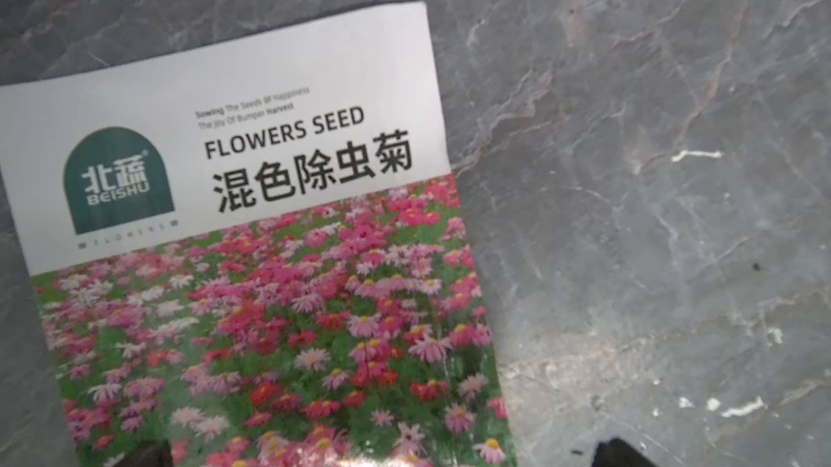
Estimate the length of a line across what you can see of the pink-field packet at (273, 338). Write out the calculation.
Actual size: about 11.1 cm
Opposite edges: (59, 383), (481, 295)
Apparent size = sqrt((481 - 59)^2 + (383 - 295)^2) = 431 px
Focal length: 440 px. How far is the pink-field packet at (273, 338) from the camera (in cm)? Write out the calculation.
Distance = focal length * actual size / apparent size = 440 * 11.1 / 431 = 11.3 cm
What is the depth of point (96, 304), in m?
0.111
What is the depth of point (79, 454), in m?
0.112
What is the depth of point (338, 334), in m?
0.119
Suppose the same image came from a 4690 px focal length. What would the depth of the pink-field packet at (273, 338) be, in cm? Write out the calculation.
Distance = focal length * actual size / apparent size = 4690 * 11.1 / 431 = 120.8 cm
